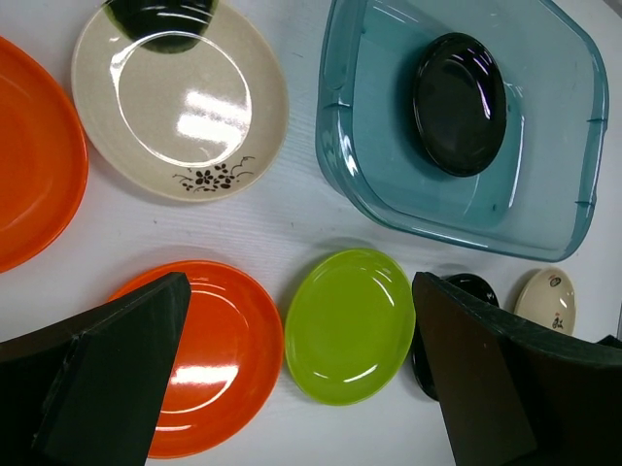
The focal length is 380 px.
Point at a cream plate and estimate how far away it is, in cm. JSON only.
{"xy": [180, 87], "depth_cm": 27.8}
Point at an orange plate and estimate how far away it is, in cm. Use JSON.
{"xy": [229, 353], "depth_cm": 31.3}
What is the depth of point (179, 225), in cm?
28.9
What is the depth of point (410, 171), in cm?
40.0
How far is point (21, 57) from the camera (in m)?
0.22
